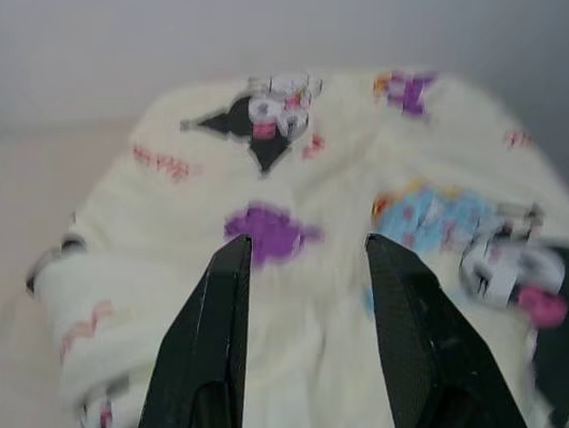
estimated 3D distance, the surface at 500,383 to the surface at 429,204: 0.468 m
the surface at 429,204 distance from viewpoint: 0.520 m
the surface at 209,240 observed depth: 0.496 m
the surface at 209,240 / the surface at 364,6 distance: 0.570 m
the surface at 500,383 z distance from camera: 0.074 m
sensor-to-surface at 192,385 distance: 0.068 m
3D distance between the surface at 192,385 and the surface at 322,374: 0.235 m
